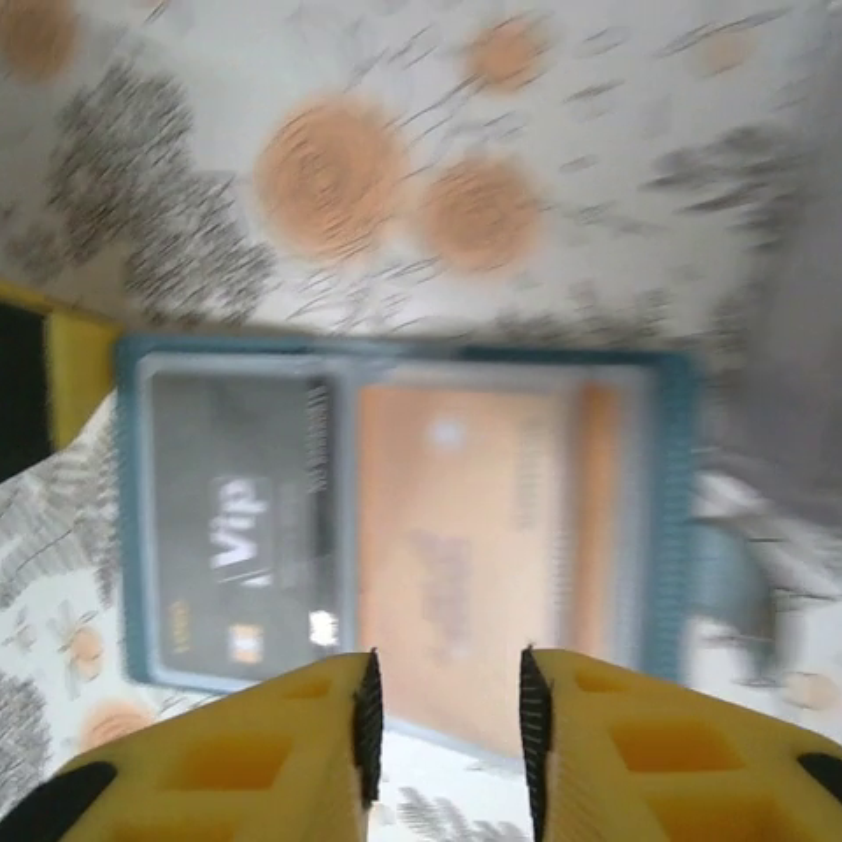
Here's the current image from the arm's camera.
The card holder at (404, 527) and the black card at (239, 527) differ in distance from the gripper's fingertips, and the farther object is the black card.
If the orange card at (483, 527) were picked up and set down at the black card at (239, 527), it would have traveled across the image to the left.
